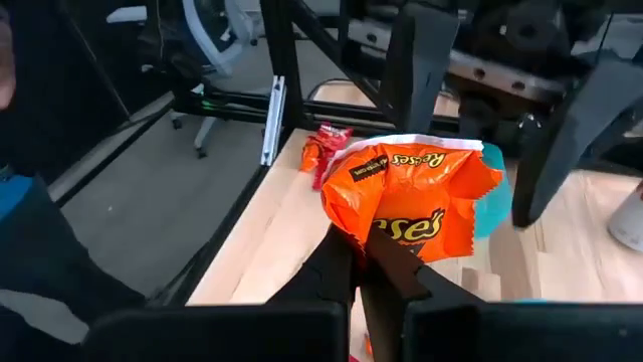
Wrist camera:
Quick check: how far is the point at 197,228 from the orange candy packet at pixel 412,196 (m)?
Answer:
1.608
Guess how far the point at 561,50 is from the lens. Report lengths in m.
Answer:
0.153
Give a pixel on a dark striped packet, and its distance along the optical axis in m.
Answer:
Not in view
